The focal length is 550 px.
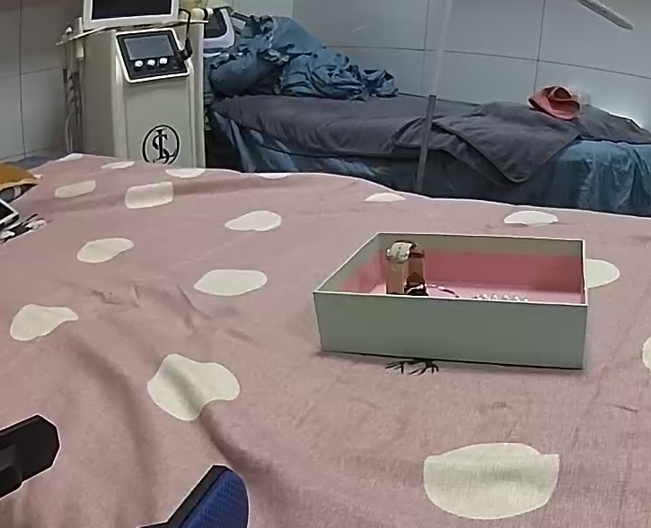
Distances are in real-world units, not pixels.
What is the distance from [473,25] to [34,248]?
1800 mm

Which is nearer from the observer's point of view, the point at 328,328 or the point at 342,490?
the point at 342,490

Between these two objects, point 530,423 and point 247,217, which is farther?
point 247,217

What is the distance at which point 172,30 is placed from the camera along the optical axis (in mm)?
1674

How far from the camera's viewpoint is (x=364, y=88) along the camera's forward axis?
2042 millimetres

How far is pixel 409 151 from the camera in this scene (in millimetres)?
1249

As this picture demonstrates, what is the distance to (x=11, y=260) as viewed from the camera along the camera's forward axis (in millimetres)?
604

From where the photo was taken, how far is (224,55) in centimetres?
215.1

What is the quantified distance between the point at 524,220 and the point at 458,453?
449 millimetres

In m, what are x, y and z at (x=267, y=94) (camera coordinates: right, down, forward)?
(-0.261, -0.684, 2.177)

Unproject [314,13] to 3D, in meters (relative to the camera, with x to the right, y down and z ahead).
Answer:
(-0.123, -1.365, 2.819)

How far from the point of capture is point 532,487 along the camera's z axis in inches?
9.37

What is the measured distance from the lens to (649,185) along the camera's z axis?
119.4 cm

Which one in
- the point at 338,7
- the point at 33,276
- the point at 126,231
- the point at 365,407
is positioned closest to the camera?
the point at 365,407

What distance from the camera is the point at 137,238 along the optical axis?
65.8 centimetres

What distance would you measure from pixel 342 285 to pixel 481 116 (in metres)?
0.907

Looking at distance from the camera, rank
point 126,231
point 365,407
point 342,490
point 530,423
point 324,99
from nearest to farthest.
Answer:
point 342,490, point 530,423, point 365,407, point 126,231, point 324,99

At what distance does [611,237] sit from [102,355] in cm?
53.8

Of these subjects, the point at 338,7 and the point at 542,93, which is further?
the point at 338,7

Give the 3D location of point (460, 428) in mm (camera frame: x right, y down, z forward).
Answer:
(77, 96, 305)

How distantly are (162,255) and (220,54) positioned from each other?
71.79 inches

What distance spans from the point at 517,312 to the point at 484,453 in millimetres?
110

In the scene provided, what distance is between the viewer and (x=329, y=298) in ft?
1.325
